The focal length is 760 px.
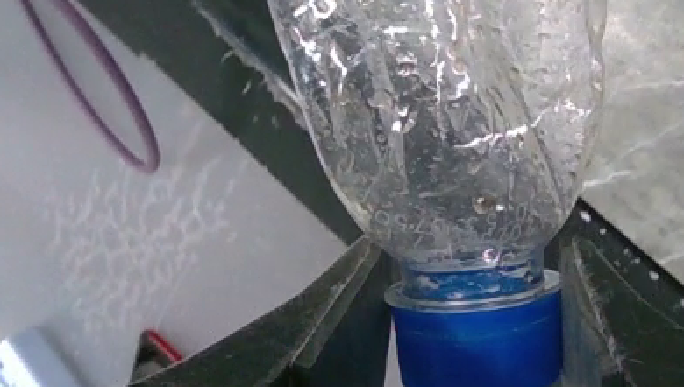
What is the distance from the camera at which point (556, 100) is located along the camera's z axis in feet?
0.388

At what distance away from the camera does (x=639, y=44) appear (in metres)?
0.294

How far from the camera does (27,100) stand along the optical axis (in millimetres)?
606

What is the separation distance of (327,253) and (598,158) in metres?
0.183

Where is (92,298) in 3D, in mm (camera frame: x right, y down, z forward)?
(-184, 79, 638)

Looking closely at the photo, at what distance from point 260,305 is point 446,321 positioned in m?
0.387

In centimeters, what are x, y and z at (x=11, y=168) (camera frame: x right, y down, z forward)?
(-24.8, -2.1, 65.3)

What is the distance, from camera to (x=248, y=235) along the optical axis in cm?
49.2

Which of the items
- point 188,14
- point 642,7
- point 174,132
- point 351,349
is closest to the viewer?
point 351,349

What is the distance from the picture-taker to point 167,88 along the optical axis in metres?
0.497

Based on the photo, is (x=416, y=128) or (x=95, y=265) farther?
(x=95, y=265)

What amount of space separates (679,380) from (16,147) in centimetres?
63.1

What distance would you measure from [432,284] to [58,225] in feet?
1.815

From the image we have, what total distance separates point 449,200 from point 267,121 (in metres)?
0.332

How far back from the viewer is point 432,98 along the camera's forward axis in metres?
0.116

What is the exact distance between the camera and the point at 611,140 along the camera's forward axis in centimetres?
31.6

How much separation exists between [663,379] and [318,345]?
0.129 feet

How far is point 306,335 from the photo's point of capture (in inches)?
3.74

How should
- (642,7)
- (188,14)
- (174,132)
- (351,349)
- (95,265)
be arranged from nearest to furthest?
(351,349), (642,7), (188,14), (174,132), (95,265)

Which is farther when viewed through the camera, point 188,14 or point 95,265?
point 95,265

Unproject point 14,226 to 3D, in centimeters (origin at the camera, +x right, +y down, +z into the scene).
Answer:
(-25.5, 2.5, 67.9)

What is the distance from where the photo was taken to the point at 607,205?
0.327 m
